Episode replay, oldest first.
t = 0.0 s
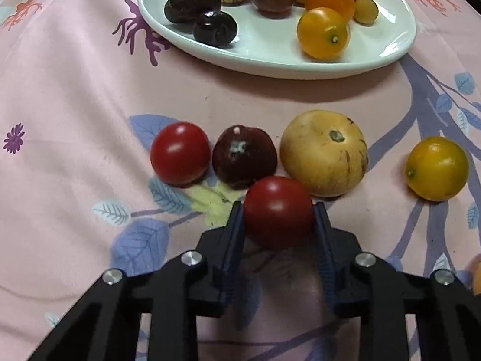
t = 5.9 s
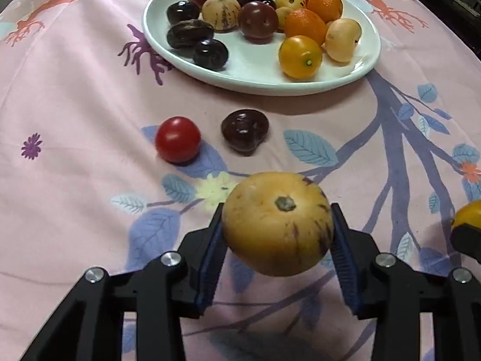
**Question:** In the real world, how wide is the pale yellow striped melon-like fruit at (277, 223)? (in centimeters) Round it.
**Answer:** 4

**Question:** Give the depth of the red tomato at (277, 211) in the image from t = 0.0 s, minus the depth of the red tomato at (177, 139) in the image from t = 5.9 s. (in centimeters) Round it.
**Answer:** -6

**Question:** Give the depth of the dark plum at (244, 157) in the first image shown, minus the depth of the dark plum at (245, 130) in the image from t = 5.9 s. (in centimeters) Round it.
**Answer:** -6

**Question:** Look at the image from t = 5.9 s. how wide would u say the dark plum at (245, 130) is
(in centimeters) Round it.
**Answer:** 3

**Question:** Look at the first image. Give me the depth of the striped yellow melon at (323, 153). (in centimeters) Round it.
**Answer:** 12

